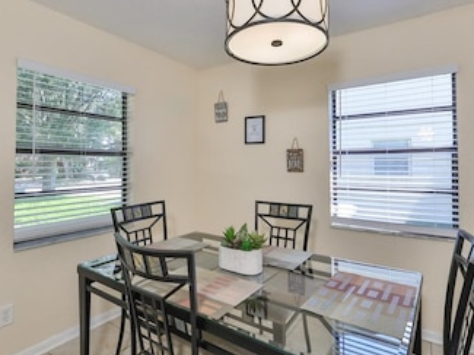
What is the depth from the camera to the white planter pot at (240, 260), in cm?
165.4
